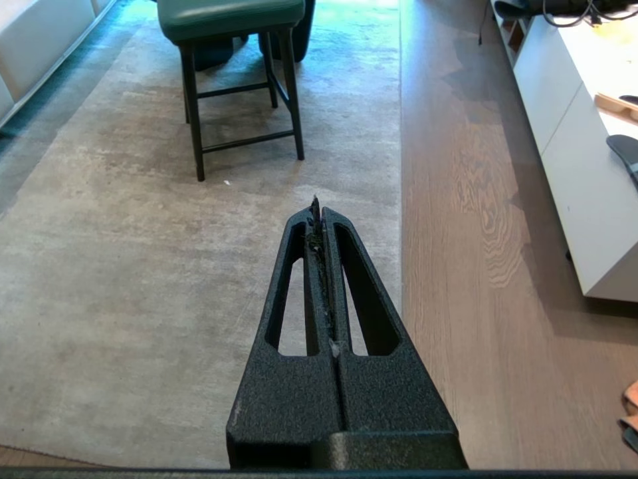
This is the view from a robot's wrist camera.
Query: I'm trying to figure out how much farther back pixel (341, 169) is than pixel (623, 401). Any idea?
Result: About 0.52 m
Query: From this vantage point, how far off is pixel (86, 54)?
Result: About 2.19 m
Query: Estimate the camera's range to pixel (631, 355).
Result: About 1.25 m
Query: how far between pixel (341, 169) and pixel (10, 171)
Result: About 1.32 m
